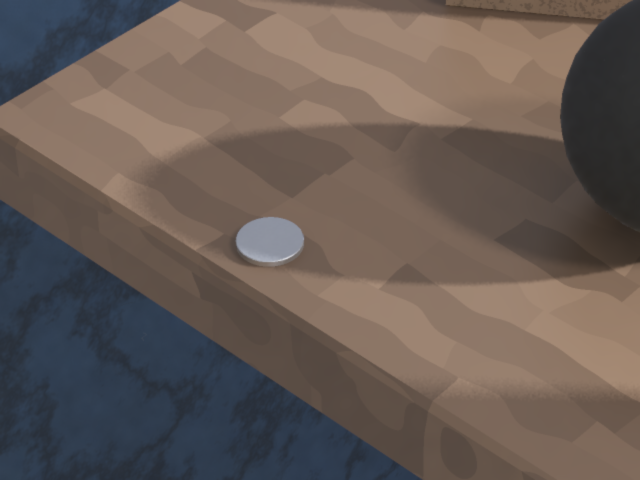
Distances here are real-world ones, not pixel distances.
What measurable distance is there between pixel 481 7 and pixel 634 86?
131 millimetres

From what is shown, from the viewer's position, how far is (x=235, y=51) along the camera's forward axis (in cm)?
57.4

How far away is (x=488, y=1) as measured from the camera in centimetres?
58.6

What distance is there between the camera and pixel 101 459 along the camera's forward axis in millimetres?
1168

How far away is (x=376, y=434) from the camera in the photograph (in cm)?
48.4

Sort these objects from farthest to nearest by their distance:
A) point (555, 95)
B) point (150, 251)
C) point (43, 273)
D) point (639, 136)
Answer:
point (43, 273) → point (555, 95) → point (150, 251) → point (639, 136)

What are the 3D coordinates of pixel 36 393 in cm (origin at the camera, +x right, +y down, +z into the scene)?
(-16.5, 8.9, 108.7)

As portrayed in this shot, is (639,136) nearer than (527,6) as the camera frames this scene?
Yes

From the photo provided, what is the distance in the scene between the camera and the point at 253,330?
501 mm

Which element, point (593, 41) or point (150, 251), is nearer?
point (593, 41)

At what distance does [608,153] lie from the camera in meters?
0.472

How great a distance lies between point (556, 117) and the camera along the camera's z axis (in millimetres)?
547

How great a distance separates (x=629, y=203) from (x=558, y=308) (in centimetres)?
3.3

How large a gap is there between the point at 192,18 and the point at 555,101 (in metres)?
0.119

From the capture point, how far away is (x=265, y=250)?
0.501 meters

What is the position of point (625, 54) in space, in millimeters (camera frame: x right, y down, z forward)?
(77, -47, 470)

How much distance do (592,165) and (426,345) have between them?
0.206 feet
